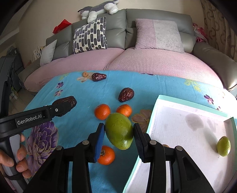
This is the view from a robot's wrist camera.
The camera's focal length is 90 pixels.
Question: Where along the depth axis is the surface at (151, 135), counting from the camera?
Answer: Maybe 0.163 m.

Question: Say the depth of the smaller brown fruit seen at (126, 94).
Answer: Depth: 0.230 m.

Question: What distance separates the smaller brown fruit seen at (126, 94) from the surface at (88, 96)?
Answer: Close to 0.122 m.

